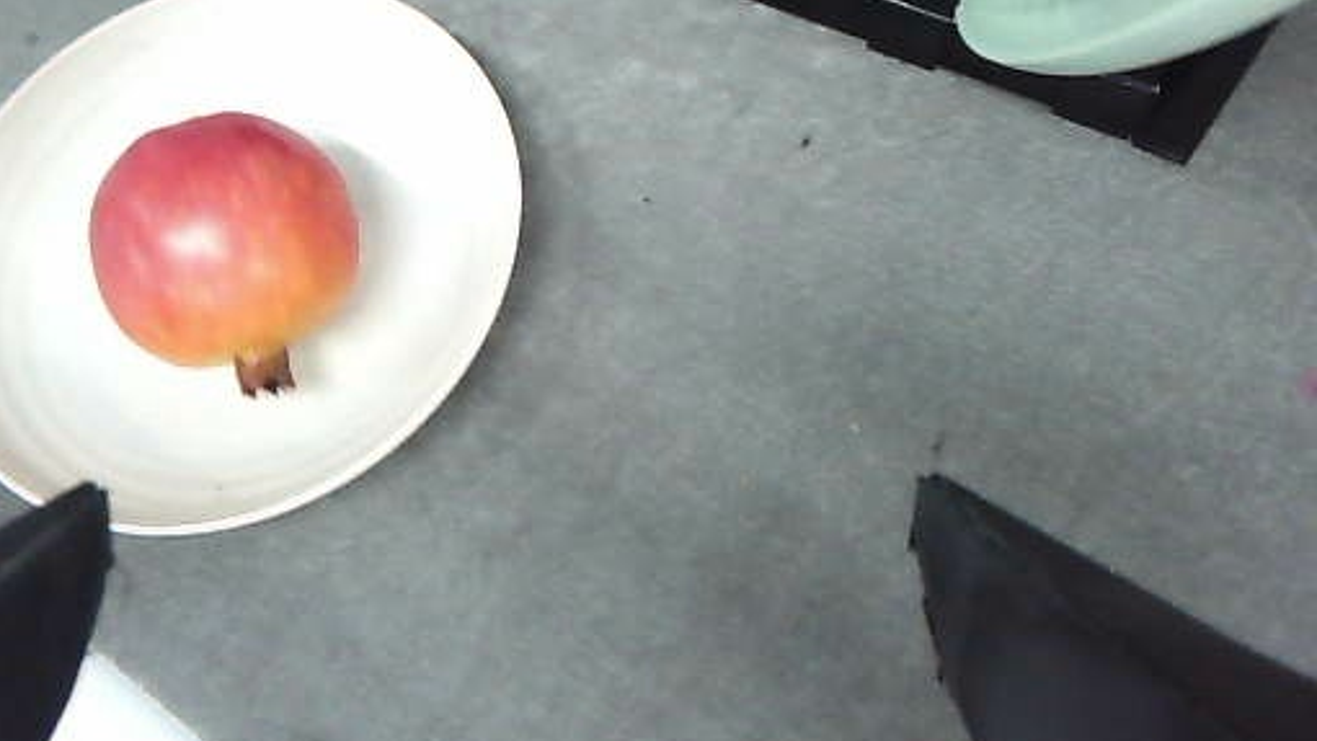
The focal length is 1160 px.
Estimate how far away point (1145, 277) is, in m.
0.35
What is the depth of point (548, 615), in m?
0.33
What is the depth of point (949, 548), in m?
0.11
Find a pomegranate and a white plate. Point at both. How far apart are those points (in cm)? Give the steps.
Pomegranate: at (223, 228), depth ~ 32.2 cm
White plate: at (52, 396), depth ~ 37.7 cm
Offset in the image plane ~ 8.7 cm
Depth offset = 37.7 - 32.2 = 5.5 cm
Straight-line distance = sqrt(offset in the image plane**2 + depth offset**2) = sqrt(8.7**2 + 5.5**2) = 10.3 cm
